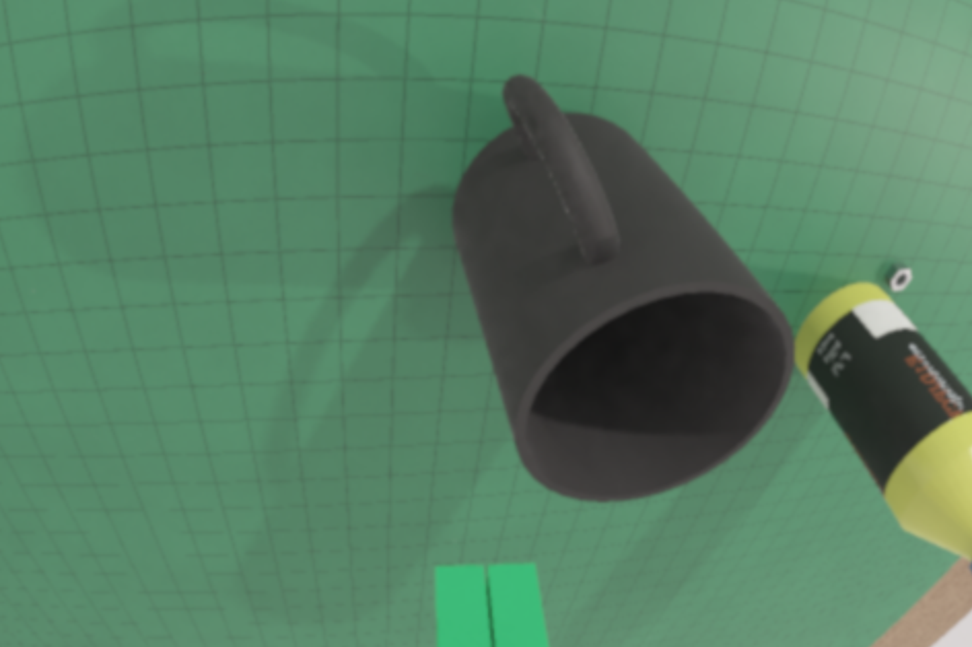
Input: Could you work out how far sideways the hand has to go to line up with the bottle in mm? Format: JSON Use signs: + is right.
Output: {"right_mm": 200}
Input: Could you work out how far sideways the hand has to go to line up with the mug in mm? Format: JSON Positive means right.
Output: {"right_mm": 67}
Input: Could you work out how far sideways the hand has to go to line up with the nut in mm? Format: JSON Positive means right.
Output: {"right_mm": 241}
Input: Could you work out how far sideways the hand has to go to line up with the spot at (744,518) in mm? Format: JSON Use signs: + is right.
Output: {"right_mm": 210}
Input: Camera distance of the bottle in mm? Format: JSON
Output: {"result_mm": 246}
